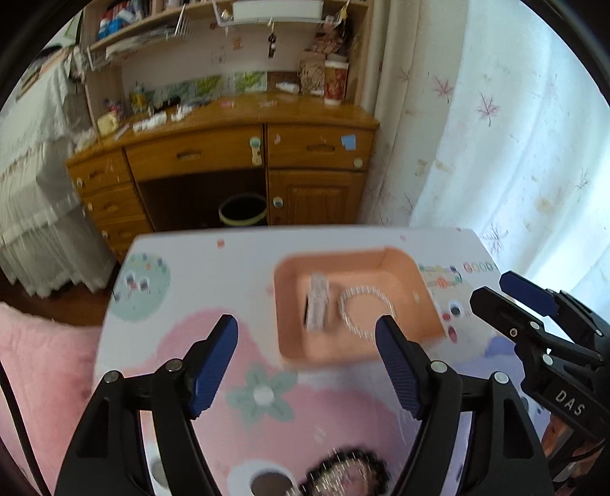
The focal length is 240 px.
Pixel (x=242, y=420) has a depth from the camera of 19.0 centimeters.
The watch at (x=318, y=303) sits 23.4 centimeters from the camera.
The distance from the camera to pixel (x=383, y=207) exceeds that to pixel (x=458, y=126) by 37.7 centimeters.
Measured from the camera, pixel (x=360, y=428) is 19.0 centimeters away.
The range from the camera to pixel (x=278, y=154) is 67.1 centimeters.
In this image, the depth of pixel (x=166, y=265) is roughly 30.8 centimeters.
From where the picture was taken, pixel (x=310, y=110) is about 64.9 centimeters away.
